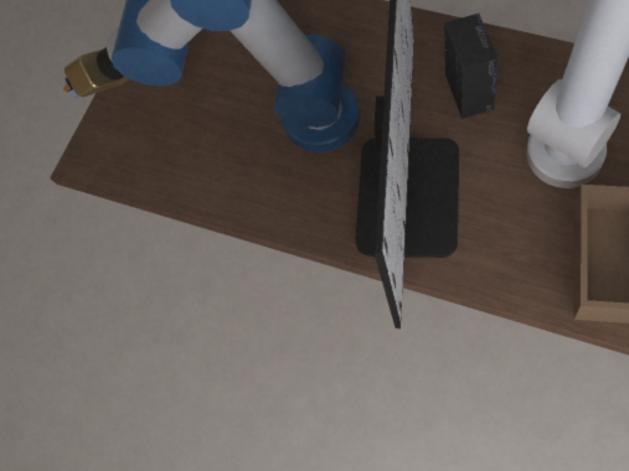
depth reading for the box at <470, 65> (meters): 1.2
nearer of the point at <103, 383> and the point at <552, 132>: point at <552, 132>
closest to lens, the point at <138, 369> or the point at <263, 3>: point at <263, 3>
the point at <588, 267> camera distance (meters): 1.2
